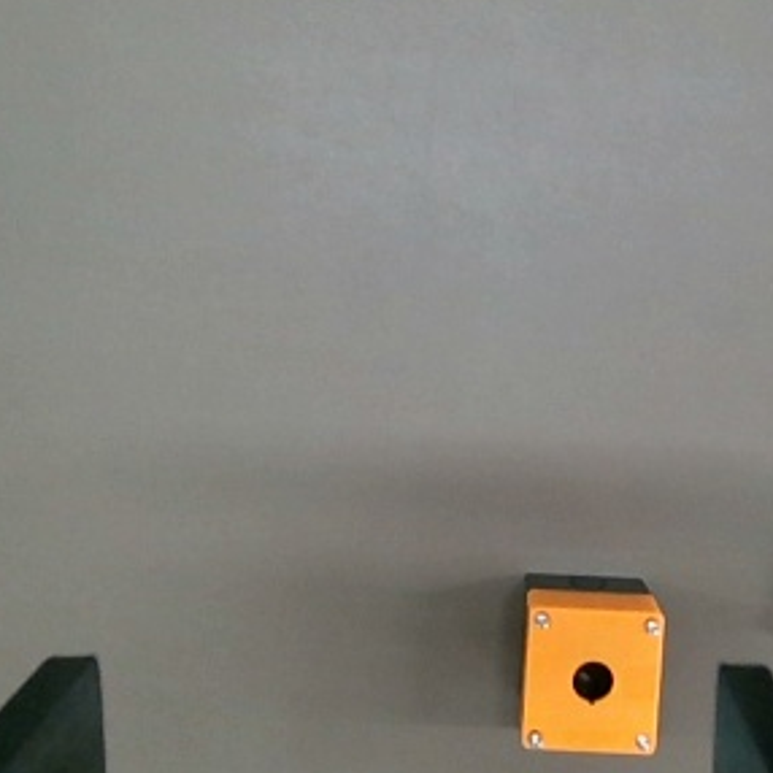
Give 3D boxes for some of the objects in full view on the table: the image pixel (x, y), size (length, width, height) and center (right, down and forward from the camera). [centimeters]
- orange box: [593, 647]; [8.6, 7.2, 6.3]; [11.3, 14.9, 59.2] cm

